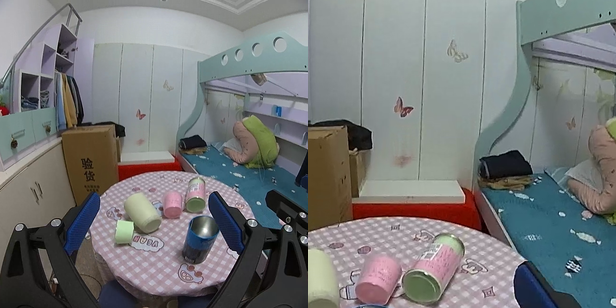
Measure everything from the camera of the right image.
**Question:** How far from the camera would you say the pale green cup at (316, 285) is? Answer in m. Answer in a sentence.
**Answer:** Relative to the camera, the pale green cup at (316, 285) sits at a depth of 0.33 m.

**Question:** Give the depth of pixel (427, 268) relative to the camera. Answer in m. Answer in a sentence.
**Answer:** The camera sees pixel (427, 268) at a depth of 0.41 m.

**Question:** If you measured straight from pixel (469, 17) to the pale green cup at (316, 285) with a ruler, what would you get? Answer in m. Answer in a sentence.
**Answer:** A straight line from pixel (469, 17) to the pale green cup at (316, 285) would be 1.84 m long.

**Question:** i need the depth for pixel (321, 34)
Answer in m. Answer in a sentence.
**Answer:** Looking through the camera, pixel (321, 34) is about 1.61 m away.

